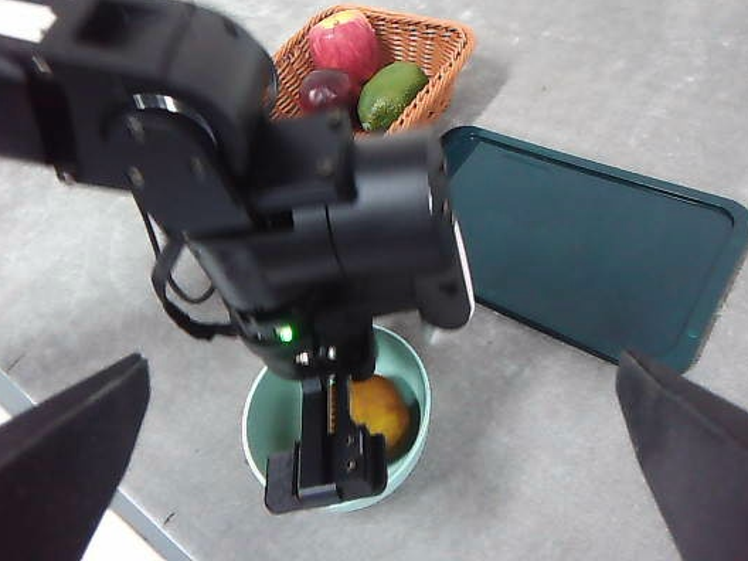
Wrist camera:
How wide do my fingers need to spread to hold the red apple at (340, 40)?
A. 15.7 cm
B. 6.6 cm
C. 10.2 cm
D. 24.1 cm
B
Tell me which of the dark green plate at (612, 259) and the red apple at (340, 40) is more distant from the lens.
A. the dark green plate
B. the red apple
B
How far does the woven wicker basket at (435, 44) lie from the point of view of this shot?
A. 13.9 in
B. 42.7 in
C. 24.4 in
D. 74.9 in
C
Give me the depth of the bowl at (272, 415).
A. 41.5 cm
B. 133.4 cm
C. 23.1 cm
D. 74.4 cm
A
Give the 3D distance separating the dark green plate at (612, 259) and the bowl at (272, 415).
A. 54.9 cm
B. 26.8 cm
B
